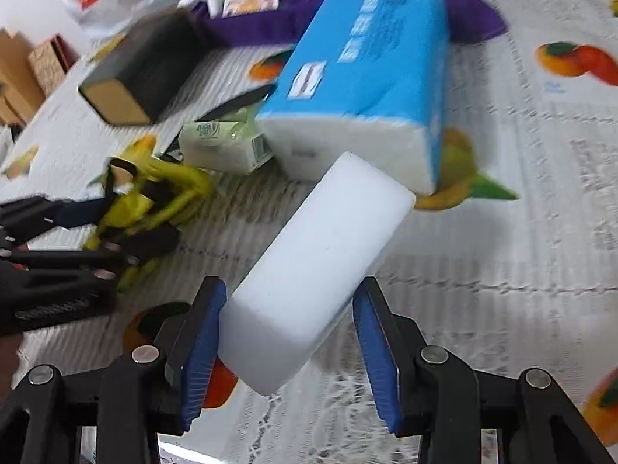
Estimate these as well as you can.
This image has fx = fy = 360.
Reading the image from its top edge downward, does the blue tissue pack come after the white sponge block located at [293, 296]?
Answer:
no
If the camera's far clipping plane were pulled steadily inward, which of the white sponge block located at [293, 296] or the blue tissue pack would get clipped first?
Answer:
the blue tissue pack
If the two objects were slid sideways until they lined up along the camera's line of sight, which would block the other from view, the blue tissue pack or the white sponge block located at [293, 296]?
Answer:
the white sponge block
